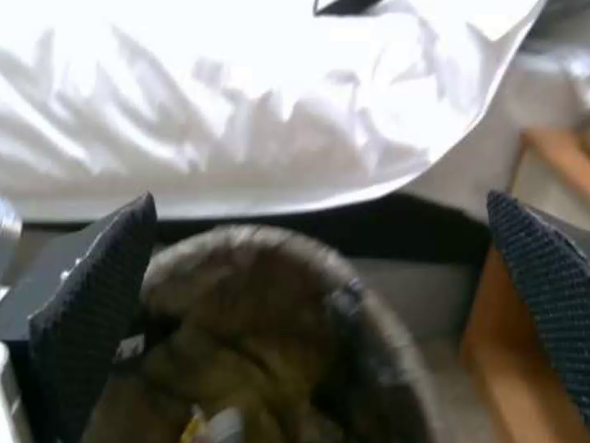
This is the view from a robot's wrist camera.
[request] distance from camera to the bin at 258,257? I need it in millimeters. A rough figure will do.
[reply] 241
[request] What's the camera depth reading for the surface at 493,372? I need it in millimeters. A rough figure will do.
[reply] 794
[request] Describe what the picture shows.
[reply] Two dark, textured gripper fingers reach in over a round, brownish open container with some unclear items inside, in front of a wrinkled white sheet, with an orange-brown wooden piece at the right.
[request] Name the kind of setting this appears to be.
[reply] Indoors, seemingly beside a bed
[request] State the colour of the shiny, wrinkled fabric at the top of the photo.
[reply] White
